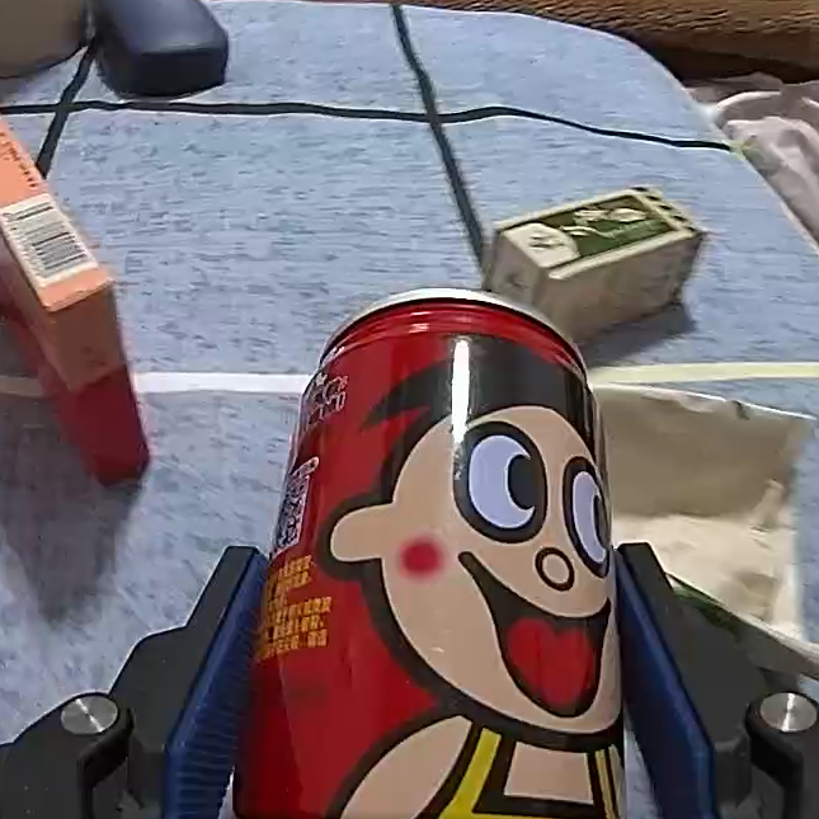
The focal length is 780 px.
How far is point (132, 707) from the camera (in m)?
0.077
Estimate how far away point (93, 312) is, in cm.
14.6
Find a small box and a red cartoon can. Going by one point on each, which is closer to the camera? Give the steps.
Small box: pixel (594, 263), depth ≈ 22.8 cm
Red cartoon can: pixel (433, 704), depth ≈ 7.9 cm
Depths: 7.9 < 22.8
Closer to the camera: red cartoon can
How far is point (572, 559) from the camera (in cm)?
9.7
